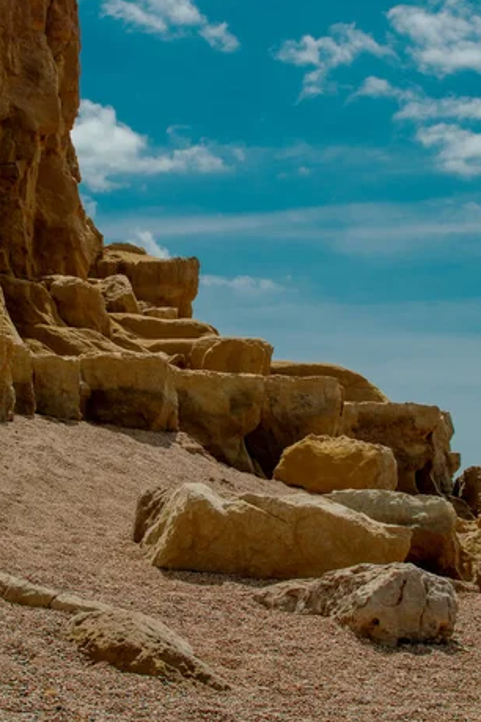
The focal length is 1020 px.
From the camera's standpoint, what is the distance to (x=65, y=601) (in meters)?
5.28

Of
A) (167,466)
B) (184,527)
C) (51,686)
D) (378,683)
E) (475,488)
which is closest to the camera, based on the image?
(51,686)

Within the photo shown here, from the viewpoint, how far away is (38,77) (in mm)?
22579

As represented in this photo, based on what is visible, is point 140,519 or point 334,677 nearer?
point 334,677

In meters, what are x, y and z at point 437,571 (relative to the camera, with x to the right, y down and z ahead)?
(1.67, 1.79, 8.68)

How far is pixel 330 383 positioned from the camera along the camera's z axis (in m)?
15.7

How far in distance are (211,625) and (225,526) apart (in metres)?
1.49

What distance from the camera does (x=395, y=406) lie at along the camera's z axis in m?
17.7

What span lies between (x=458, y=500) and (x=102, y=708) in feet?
49.2

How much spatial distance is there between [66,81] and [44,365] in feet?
47.8

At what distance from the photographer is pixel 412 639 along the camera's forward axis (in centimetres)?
609

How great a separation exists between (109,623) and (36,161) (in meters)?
19.0

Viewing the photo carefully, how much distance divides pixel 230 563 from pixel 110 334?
12.7 metres

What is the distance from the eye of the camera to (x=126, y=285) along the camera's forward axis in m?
23.6

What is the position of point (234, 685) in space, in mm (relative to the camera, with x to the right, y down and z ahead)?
(-26, 1516, 4818)

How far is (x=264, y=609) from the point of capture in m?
6.47

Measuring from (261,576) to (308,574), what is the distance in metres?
0.35

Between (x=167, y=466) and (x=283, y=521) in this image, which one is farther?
(x=167, y=466)

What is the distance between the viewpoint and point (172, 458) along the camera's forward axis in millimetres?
12454

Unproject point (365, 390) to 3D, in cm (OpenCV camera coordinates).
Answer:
(254, 60, 2064)

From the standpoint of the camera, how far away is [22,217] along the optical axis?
72.1 feet

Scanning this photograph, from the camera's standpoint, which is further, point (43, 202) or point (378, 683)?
point (43, 202)

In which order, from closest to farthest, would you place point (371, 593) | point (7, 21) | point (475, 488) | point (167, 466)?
point (371, 593) < point (167, 466) < point (475, 488) < point (7, 21)
